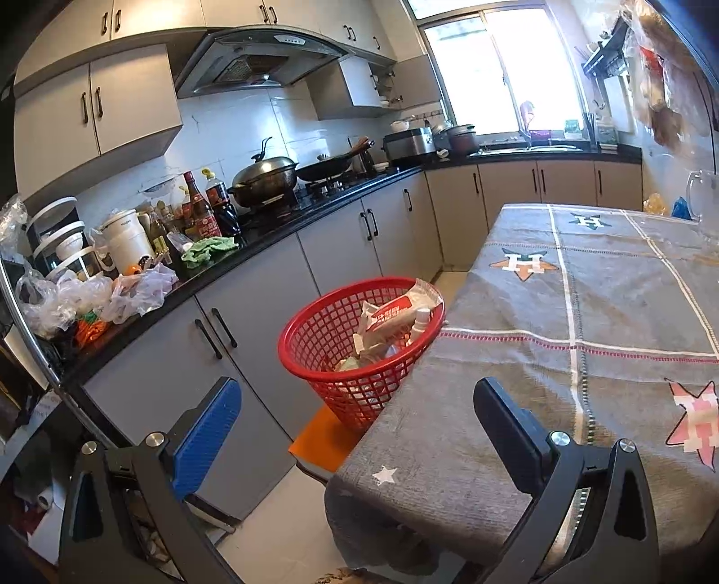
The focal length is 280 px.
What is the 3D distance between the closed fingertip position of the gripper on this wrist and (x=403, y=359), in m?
0.126

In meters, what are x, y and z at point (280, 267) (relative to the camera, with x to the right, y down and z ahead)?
(-0.239, -0.096, 0.828)

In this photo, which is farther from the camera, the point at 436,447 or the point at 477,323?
the point at 477,323

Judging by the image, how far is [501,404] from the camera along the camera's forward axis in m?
0.083

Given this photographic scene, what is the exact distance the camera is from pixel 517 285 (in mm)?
301

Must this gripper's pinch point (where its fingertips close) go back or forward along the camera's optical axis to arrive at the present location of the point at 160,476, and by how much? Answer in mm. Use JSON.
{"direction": "back", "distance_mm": 84}

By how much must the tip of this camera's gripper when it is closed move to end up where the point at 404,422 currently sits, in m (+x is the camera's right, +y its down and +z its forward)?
(0.036, 0.059, 0.062)

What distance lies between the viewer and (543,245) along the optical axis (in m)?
0.374

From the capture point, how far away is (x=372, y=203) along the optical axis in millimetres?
1191

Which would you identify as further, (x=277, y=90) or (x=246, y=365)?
(x=277, y=90)

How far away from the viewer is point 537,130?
1.363 metres

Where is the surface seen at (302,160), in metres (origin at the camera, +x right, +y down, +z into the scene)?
(-0.343, -0.849, 1.524)

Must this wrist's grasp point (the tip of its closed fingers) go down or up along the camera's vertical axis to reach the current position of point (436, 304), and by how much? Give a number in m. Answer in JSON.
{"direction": "up", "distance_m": 0.028}

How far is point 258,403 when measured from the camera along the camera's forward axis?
782 mm

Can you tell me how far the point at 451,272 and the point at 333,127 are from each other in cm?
134.9

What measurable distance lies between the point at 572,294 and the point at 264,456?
955 millimetres

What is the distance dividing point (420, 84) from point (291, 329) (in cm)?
226.3

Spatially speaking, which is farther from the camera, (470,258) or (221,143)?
(470,258)

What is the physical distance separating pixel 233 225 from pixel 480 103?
201.1 cm

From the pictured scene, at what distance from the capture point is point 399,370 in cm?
25.7

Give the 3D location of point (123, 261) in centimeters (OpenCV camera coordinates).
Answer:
(-72.9, -11.5, 62.4)

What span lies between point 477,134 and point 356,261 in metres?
1.603

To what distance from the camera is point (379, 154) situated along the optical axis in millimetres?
1974

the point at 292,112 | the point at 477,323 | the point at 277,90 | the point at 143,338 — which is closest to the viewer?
the point at 477,323

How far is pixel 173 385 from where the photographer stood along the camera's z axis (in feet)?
1.840

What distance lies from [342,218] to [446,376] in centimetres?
91.4

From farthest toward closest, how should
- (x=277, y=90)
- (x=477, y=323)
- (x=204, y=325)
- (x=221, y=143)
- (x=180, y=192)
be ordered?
(x=277, y=90) → (x=221, y=143) → (x=180, y=192) → (x=204, y=325) → (x=477, y=323)
